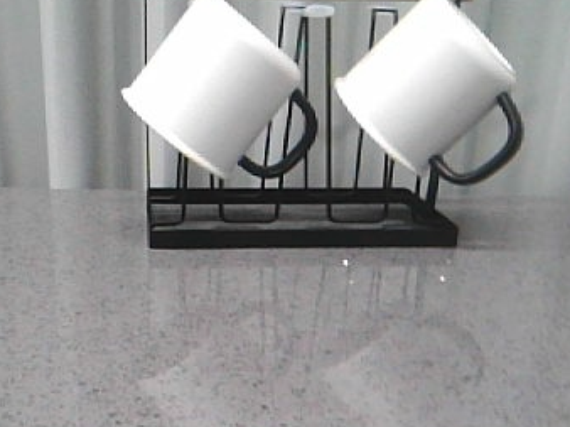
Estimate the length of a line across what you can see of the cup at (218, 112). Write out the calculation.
Actual size ≈ 8.5 cm
Edges: (185, 154), (274, 46)
Size in pixels = √((274 − 185)² + (154 − 46)²) = 140 px
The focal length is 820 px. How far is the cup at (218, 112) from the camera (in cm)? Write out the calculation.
Depth = focal length × actual size / size in pixels = 820 × 8.5 / 140 = 49.8 cm
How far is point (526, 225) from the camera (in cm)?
65.9
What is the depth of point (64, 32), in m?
0.705
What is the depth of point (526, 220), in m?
0.676
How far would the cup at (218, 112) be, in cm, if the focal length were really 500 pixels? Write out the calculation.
Depth = focal length × actual size / size in pixels = 500 × 8.5 / 140 = 30.4 cm
